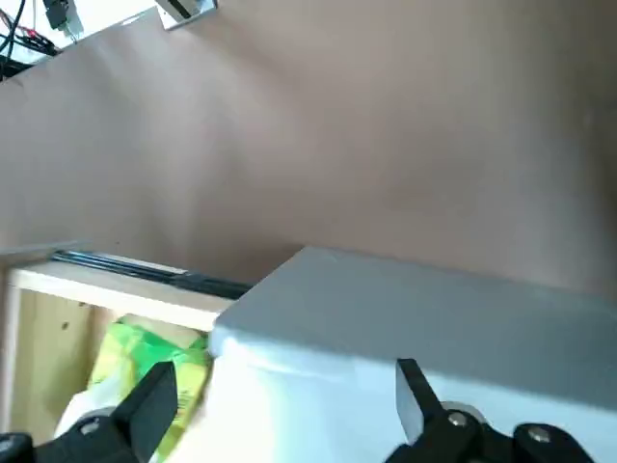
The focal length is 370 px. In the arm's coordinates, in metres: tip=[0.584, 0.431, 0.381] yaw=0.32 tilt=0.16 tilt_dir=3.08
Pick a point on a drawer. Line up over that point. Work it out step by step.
Drawer: at (61, 349)
Going straight down, the gripper lands at: (319, 303)
Gap right in the picture ≈ -0.261 m
Gap up in the picture ≈ -0.068 m
Picture right, in the arm's axes = (cos(yaw), sin(yaw)) = (cos(0.32), sin(0.32)) = (0.949, 0.315)
Picture up, in the arm's axes = (-sin(yaw), cos(yaw)) = (-0.315, 0.949)
Move = gap right × picture right + gap up × picture up = -0.261 × (0.949, 0.315) + (-0.068) × (-0.315, 0.949) = (-0.226, -0.147) m
Target = tip + move = (0.584, 0.431) + (-0.226, -0.147) = (0.358, 0.284) m
Distance to move = √((-0.226)² + (-0.147)²) = 0.270 m
Lined up already (within 0.02 m)? 0.270 ≥ 0.02, so no
